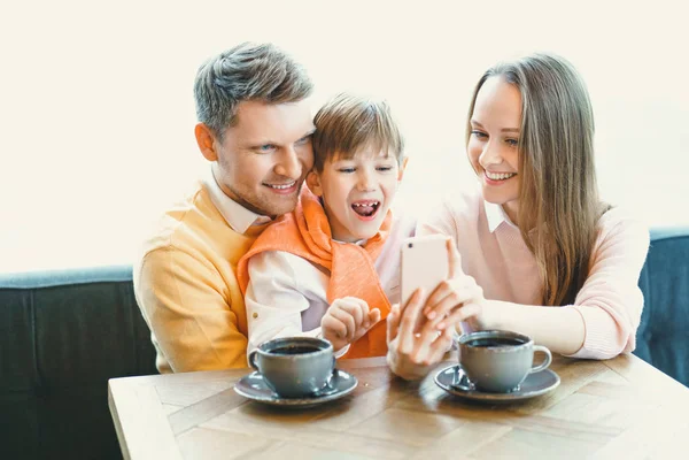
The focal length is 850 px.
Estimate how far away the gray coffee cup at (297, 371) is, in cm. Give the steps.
Endpoints: (248, 362), (335, 362)
Physical size ≈ 13.0 cm
Size in the image = 335 - 248 = 87 px
Depth = focal length × physical size / size in the image = 850 × 13.0 / 87 = 127.0 cm
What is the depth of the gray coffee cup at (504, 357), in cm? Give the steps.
Endpoints: (458, 360), (552, 360)
Physical size ≈ 13.9 cm
Size in the image = 552 - 458 = 94 px
Depth = focal length × physical size / size in the image = 850 × 13.9 / 94 = 125.7 cm
